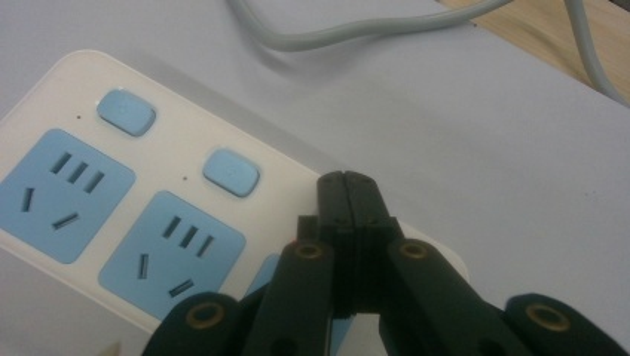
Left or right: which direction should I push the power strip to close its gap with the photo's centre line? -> right
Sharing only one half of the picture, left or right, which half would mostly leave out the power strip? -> right
